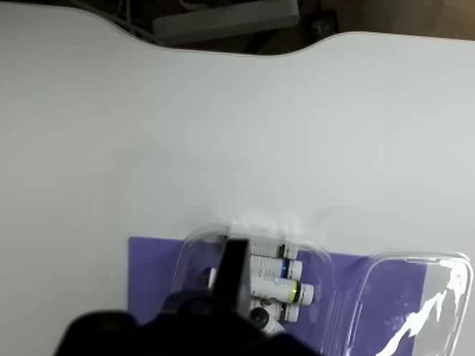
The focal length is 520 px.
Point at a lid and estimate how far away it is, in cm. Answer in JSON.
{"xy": [411, 295], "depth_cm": 59.4}
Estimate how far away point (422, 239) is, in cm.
57.6
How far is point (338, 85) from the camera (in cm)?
52.3
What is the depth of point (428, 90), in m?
0.528
